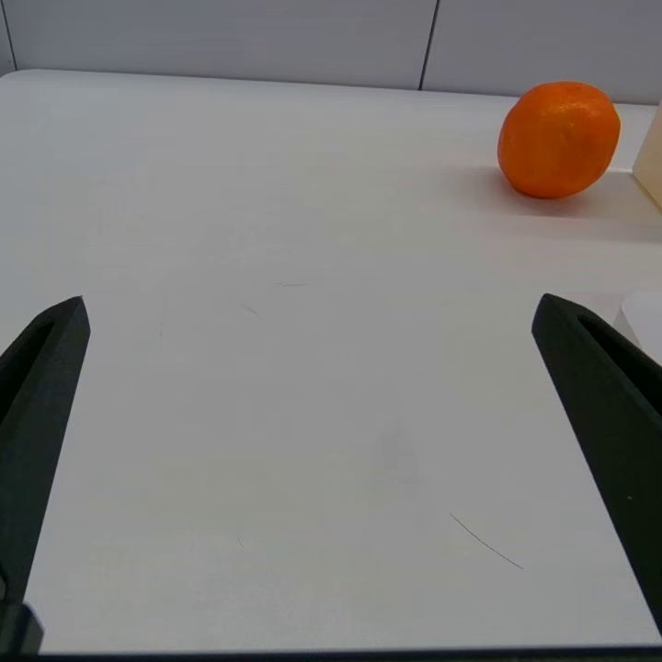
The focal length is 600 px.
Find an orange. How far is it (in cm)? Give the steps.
Location: (562, 125)
Edges: (543, 198), (573, 81)
Apparent size = sqrt((573 - 543)**2 + (198 - 81)**2) = 121 px
Actual size ~ 7.7 cm
Depth = focal length * actual size / apparent size = 600 * 7.7 / 121 = 38.2 cm
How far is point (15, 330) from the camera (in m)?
0.293
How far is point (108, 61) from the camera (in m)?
0.578
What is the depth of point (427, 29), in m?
0.560
